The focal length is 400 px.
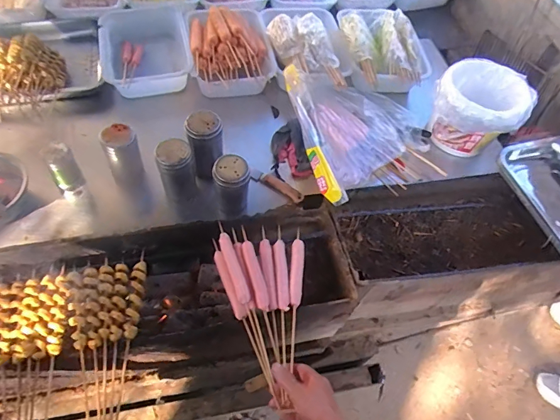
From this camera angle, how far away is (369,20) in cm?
103.6

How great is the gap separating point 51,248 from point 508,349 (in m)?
1.49

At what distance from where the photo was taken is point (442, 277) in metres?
0.73

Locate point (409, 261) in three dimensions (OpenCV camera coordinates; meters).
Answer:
(0.259, 0.103, 0.809)

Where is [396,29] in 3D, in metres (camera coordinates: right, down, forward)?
(0.272, -0.425, 0.945)

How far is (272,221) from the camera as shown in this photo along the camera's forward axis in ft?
2.44

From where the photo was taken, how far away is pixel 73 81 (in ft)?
2.88

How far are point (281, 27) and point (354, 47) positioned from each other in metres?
0.17

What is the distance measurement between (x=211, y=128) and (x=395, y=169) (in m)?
0.42

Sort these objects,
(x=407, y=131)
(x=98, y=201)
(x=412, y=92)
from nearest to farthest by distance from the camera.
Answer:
(x=98, y=201) → (x=407, y=131) → (x=412, y=92)

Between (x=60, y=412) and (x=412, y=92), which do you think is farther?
(x=412, y=92)

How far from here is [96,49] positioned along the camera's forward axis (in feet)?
2.84

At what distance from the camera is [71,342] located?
570 millimetres

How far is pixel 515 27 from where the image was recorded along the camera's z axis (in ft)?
3.42

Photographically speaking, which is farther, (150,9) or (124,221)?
(150,9)

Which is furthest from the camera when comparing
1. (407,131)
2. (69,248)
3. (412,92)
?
(412,92)

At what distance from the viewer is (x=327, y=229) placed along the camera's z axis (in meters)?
0.74

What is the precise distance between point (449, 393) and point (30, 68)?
1.52 metres

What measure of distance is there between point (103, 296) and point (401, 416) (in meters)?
1.09

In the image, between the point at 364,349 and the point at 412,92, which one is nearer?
the point at 364,349

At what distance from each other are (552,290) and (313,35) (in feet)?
2.58

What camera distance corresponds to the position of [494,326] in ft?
4.86

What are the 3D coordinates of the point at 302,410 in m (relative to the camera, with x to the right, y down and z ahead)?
(0.029, 0.257, 0.510)
